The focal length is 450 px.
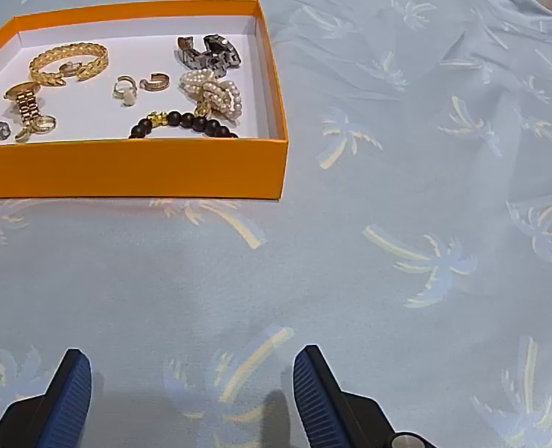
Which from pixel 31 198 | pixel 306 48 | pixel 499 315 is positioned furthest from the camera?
pixel 306 48

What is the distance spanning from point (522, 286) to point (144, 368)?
0.520 feet

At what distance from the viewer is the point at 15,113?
0.814ft

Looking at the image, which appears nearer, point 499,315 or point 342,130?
point 499,315

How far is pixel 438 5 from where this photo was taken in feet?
1.267

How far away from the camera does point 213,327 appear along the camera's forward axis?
15.2 centimetres

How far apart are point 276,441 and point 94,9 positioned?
1.097ft

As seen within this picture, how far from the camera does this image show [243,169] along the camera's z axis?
0.190 meters

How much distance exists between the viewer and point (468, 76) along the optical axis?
312 millimetres

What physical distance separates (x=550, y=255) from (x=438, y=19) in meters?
0.267

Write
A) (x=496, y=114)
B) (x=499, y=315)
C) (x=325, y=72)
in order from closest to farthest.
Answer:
1. (x=499, y=315)
2. (x=496, y=114)
3. (x=325, y=72)

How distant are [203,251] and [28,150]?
88 mm

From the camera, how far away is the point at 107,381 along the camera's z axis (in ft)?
0.434

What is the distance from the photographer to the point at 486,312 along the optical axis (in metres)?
0.166

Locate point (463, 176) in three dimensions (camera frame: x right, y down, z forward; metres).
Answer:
(0.102, -0.026, 0.229)

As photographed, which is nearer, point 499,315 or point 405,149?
point 499,315

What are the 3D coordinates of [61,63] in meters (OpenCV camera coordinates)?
(-0.156, -0.125, 0.301)

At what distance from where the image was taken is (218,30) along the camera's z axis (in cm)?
33.8

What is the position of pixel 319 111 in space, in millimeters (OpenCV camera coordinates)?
(27, -67, 266)

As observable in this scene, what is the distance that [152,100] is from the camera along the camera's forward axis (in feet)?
0.861

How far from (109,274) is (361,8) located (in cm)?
33.6
